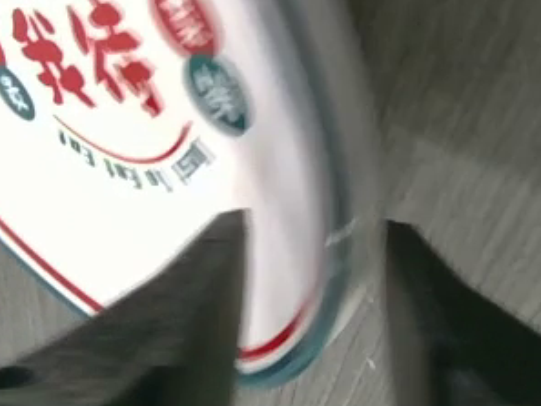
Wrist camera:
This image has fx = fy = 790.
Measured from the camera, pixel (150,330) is 9.1 cm away.
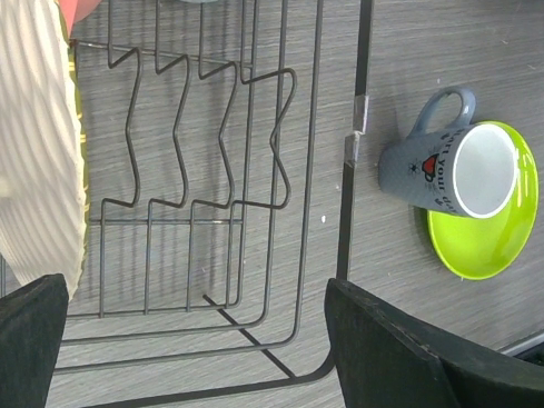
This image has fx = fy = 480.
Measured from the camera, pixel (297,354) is 41.2 cm away.
